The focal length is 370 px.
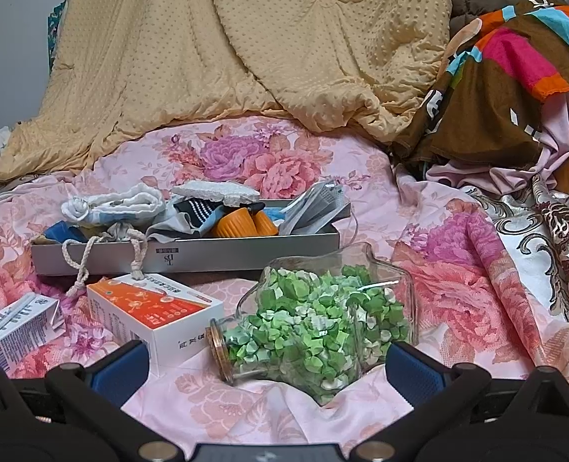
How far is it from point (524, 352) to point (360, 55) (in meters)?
0.83

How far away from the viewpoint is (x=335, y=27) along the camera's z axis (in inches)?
36.22

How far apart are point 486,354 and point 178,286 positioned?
292 mm

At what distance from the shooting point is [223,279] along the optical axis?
400mm

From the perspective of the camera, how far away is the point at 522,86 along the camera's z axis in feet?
1.52

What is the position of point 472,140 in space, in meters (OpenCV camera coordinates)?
(0.293, -0.144, 0.513)

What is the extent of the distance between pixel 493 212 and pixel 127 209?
490mm

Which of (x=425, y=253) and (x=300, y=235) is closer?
(x=300, y=235)

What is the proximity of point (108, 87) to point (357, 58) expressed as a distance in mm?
674

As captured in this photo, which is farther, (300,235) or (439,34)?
(439,34)

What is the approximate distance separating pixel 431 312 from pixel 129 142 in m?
0.73

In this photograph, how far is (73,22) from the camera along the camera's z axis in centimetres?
96.2

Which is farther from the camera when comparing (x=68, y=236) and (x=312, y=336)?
(x=68, y=236)

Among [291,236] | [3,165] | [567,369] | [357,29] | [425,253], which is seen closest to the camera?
[567,369]

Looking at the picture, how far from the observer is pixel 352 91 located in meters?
0.70

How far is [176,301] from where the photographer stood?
312 millimetres

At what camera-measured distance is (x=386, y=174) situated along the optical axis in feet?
2.28

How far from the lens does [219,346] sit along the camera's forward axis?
272mm

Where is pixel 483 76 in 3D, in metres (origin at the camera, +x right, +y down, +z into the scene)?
(0.328, -0.257, 0.507)

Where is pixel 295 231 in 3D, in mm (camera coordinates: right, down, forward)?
(13, 1, 422)

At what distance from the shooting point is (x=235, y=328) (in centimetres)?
28.7

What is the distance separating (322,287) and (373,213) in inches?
12.54

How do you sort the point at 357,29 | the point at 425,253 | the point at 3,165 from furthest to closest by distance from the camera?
1. the point at 357,29
2. the point at 3,165
3. the point at 425,253
